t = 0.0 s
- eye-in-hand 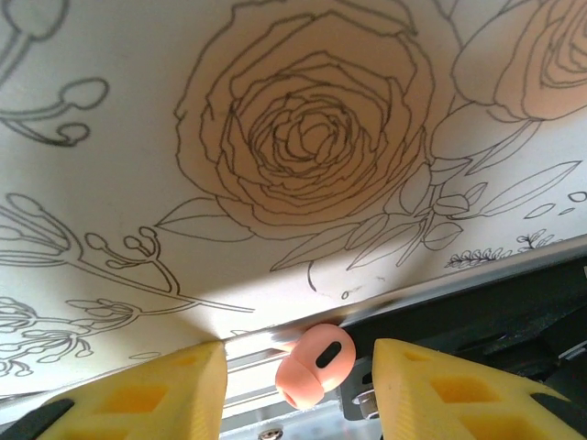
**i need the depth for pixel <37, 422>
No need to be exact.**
In this image, the depth of pixel <37, 422> is roughly 6 centimeters.

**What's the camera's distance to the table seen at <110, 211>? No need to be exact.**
The z-distance from the camera to the table seen at <110, 211> is 5 centimeters.

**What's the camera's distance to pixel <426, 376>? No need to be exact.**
From the viewpoint of this photo, pixel <426, 376> is 7 centimeters away.

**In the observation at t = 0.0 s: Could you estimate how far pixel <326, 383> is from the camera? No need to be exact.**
In camera coordinates, pixel <326, 383> has a depth of 9 centimeters.

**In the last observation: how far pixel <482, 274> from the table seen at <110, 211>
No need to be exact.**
Taking depth into account, pixel <482, 274> and the table seen at <110, 211> are 9 centimeters apart.

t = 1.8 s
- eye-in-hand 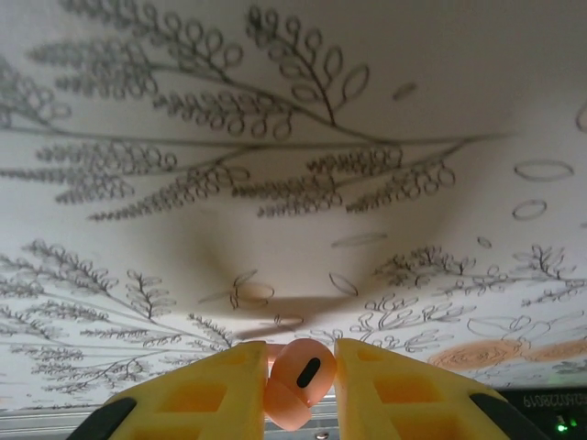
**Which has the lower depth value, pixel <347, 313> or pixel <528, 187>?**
Out of pixel <347, 313> and pixel <528, 187>, closest to the camera is pixel <528, 187>.

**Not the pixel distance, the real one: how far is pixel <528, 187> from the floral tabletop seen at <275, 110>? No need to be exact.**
distance from pixel <528, 187> to the floral tabletop seen at <275, 110> is roughly 5 centimeters

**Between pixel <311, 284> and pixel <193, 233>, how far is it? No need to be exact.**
The direct distance between pixel <193, 233> and pixel <311, 284> works out to 3 centimeters.

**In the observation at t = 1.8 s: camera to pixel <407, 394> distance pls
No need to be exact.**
The z-distance from the camera to pixel <407, 394> is 7 centimeters.

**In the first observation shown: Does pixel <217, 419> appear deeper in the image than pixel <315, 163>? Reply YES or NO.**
YES

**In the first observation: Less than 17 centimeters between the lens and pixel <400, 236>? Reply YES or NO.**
YES

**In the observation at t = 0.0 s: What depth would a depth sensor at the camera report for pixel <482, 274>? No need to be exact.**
Pixel <482, 274> sits 10 centimeters from the camera.

